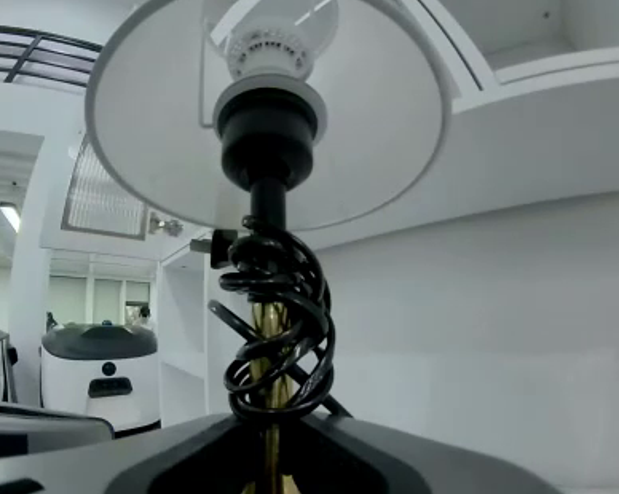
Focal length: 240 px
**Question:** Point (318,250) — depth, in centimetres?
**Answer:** Point (318,250) sits about 55.5 cm away.

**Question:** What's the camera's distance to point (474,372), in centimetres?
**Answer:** Roughly 31.0 cm from the viewpoint.

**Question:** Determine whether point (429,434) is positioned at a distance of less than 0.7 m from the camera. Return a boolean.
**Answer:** True

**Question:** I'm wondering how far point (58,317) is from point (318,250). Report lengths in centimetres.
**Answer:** It comes to 548.6 cm.

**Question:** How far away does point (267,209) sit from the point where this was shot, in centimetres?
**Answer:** About 11.0 cm.

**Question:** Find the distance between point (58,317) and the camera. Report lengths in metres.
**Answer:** Looks like 2.996 m.

